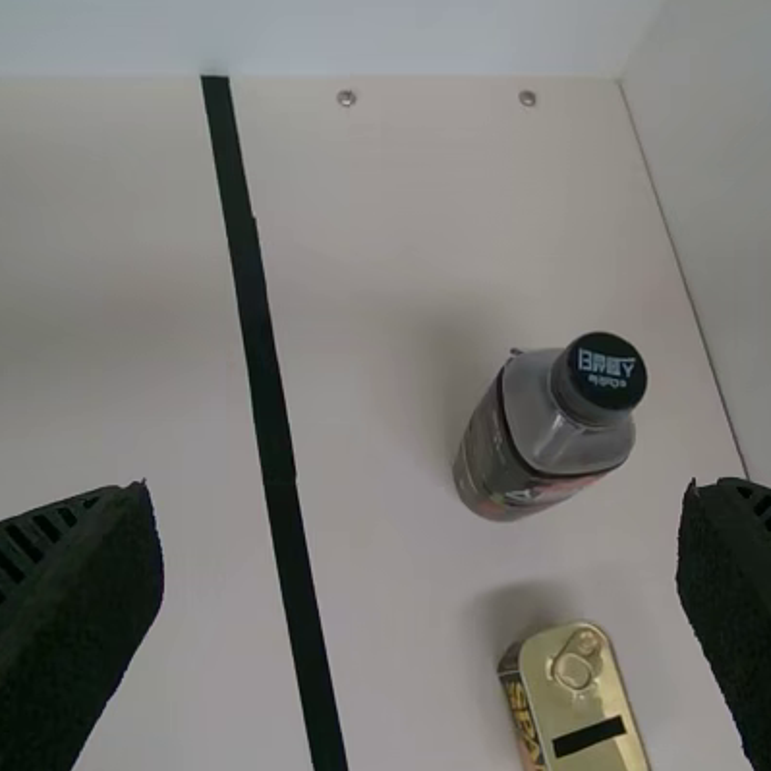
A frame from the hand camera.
the black cap est. width: 3.8 cm
the black cap distance to camera: 33.0 cm
depth to the bottle: 34.8 cm
